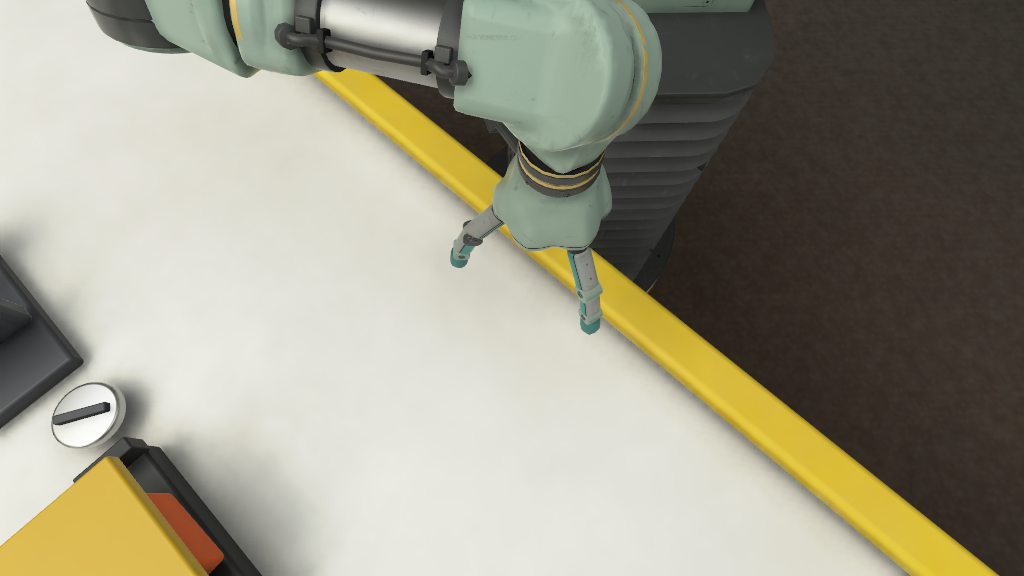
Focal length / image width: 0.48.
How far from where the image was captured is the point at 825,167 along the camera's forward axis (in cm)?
168.9

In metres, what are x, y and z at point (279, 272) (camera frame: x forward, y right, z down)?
(0.636, -0.291, -0.019)

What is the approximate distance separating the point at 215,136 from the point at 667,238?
1004 mm

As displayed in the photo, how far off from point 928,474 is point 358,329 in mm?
1531

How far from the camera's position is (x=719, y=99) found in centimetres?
61.4

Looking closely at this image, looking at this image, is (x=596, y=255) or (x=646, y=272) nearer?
(x=596, y=255)

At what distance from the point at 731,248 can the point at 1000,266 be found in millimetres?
827

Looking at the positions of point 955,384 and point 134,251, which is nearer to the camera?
point 134,251

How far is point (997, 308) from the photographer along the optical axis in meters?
1.51

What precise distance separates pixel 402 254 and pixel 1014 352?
1.79 m

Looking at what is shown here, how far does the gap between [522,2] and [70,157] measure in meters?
0.75

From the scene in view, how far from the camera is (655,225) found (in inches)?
35.97

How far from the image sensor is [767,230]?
1.60 m

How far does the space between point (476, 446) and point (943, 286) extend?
166.7cm

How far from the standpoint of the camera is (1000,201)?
1652mm

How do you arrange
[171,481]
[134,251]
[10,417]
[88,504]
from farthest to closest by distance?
[134,251] → [10,417] → [171,481] → [88,504]

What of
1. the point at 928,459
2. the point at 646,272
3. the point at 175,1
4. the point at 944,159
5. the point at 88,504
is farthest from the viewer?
the point at 944,159

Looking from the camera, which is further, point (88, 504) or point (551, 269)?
point (551, 269)

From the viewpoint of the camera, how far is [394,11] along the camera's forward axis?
0.27 meters

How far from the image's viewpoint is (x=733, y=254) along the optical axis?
5.125 ft

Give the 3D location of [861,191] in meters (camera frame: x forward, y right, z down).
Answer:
(1.656, 1.138, -0.314)

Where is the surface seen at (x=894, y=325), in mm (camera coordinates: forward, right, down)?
(1486, 1117, 110)

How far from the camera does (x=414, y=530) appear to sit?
0.53 m
